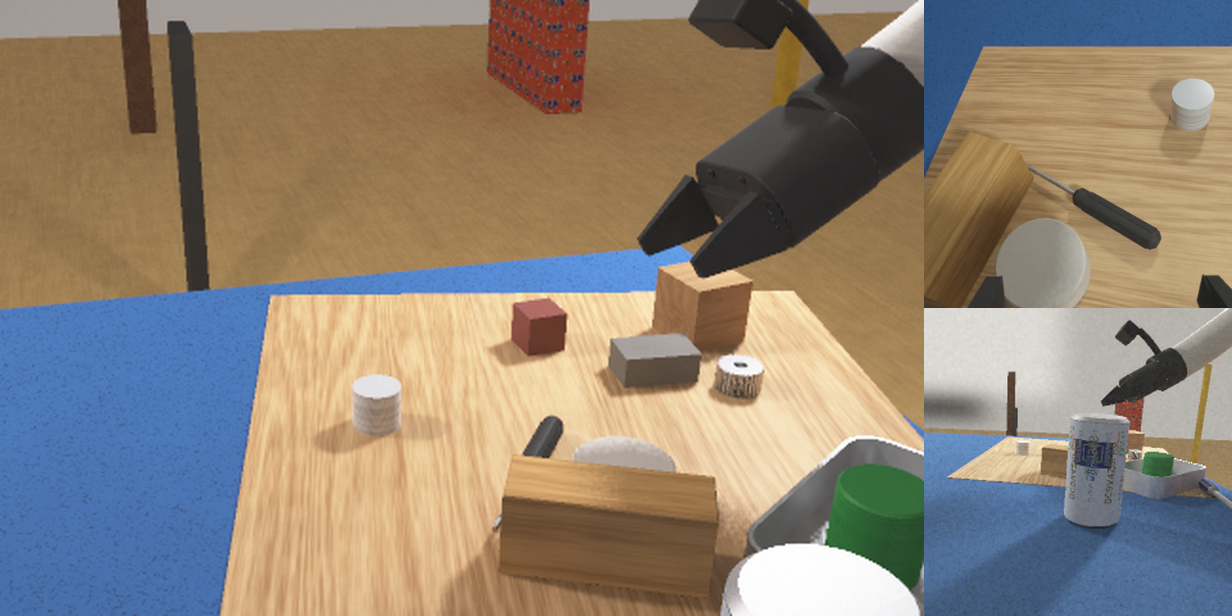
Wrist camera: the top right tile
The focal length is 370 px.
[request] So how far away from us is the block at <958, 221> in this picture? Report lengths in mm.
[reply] It's about 223 millimeters away.
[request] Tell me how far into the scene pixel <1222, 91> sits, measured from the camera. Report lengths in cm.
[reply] It's roughly 29.9 centimeters from the lens.
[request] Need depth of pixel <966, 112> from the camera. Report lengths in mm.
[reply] The camera is 336 millimeters from pixel <966, 112>.
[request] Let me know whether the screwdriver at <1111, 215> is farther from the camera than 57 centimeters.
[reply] no
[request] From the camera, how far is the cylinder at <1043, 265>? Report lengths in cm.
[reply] 22.5 centimeters.
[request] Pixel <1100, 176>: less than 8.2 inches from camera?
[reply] no
